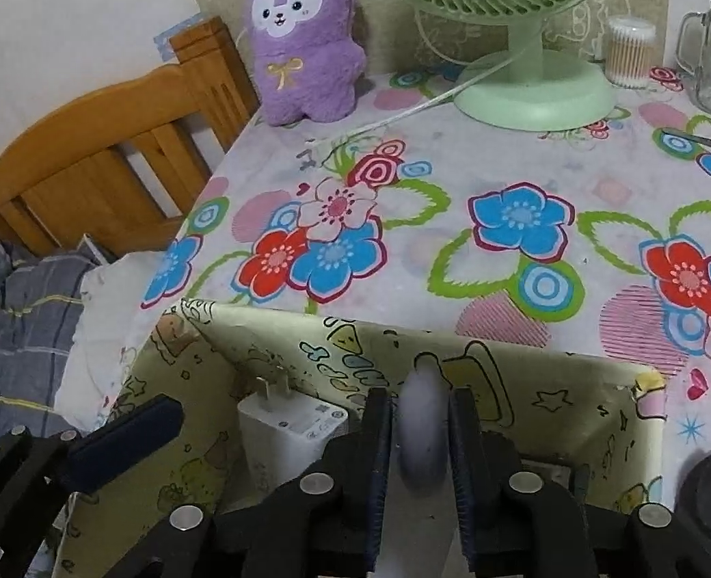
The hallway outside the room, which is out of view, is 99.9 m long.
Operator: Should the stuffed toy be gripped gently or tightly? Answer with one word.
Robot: Gently
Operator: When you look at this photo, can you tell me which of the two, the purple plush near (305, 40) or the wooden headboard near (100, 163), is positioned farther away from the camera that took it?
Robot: wooden headboard
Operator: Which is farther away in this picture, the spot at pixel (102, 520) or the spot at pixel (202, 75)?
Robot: spot at pixel (202, 75)
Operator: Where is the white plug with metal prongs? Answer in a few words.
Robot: Inside the patterned yellowish box
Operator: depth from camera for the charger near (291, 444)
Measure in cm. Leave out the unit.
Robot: 16.0
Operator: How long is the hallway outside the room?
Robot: The hallway is 99.9 m long.
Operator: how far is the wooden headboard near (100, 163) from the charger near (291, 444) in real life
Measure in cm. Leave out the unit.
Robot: 72.3
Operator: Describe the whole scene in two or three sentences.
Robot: A dark gripper is holding a smooth, pale, rounded object over an open box with a doodle pattern. Behind the box is a table with a flowery cloth, holding a purple stuffed toy, a light green fan and a container of cotton swabs or similar thin sticks. A wooden headboard and some bedding can be seen on the left.
